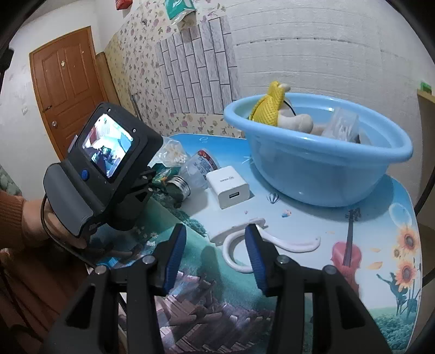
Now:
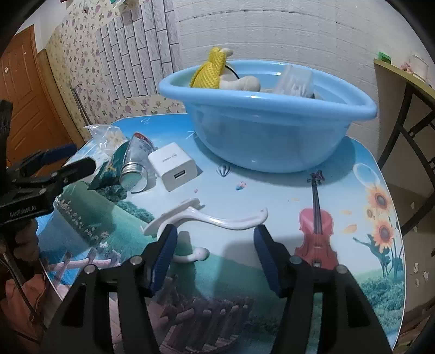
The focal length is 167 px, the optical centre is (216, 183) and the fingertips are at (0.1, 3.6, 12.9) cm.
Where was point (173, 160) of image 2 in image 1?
[230, 182]
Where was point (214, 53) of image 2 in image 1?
[274, 87]
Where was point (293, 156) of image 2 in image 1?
[335, 191]
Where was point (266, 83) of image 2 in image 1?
[318, 119]
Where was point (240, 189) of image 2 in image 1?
[286, 216]
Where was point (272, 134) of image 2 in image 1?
[319, 171]
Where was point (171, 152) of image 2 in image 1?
[229, 174]
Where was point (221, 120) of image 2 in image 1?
[276, 152]
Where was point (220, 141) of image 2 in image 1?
[273, 171]
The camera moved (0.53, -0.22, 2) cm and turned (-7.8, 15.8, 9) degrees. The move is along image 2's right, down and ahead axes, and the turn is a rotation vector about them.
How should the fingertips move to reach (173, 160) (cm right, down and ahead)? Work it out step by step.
In image 1: (230, 182)
Lens distortion: small
Corrected for the turn = (230, 182) rotated by (7.8, -15.8, -9) degrees = (181, 160)
Shift in x = 181 - 173 = 8 px, too small to triangulate
Depth ≈ 16.2 cm
Right of the camera = (x - centre x) · depth / focal length = (173 - 216) · 16.2 / 167 = -4.2 cm
Down from the camera = (y - centre y) · depth / focal length = (160 - 183) · 16.2 / 167 = -2.2 cm
Offset = (right, down, depth) - fingertips = (-4.2, -2.2, 16.2) - (0.1, 3.6, 12.9) = (-4.3, -5.8, 3.3) cm
Between the fingers? no
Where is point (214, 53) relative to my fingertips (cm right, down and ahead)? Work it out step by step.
In image 1: (274, 87)
Lens distortion: too large to triangulate
Depth ≈ 14.7 cm
Right of the camera ≈ -0.2 cm
Down from the camera ≈ -14.6 cm
Offset = (right, down, depth) - fingertips = (-0.2, -14.6, 14.7) - (0.1, 3.6, 12.9) = (-0.3, -18.2, 1.8) cm
Between the fingers? no
